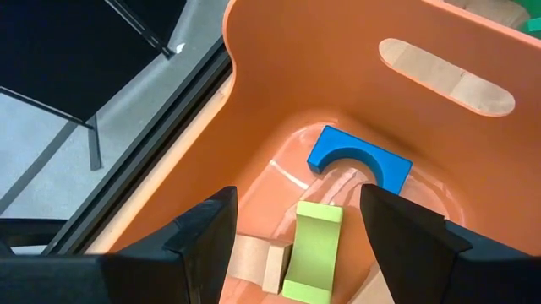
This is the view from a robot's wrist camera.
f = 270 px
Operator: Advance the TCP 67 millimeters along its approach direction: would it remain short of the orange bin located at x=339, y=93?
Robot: yes
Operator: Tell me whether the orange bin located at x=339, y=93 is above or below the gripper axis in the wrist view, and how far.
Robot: It's 32 millimeters up.
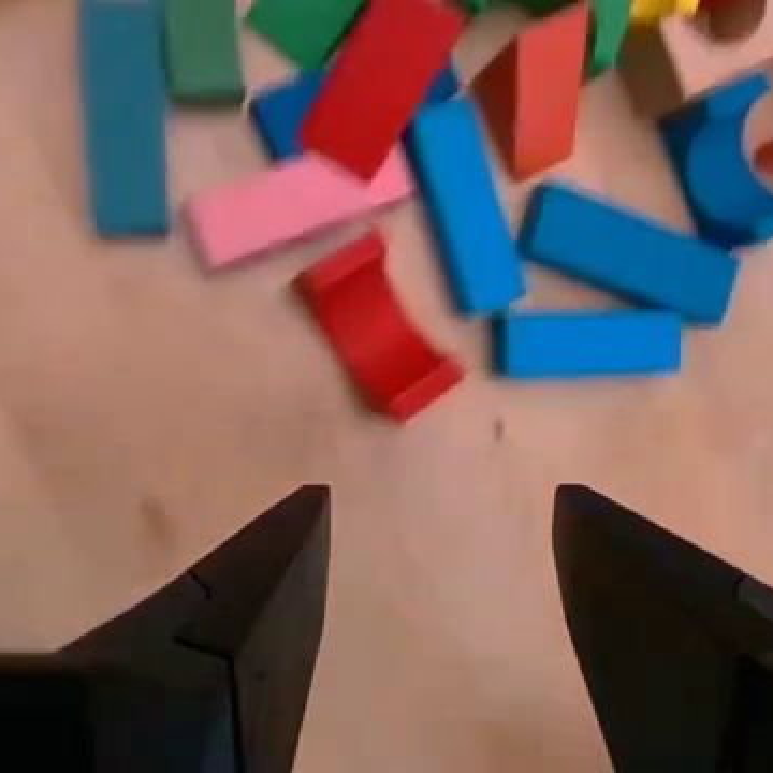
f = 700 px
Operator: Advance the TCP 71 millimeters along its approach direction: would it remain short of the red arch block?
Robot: yes
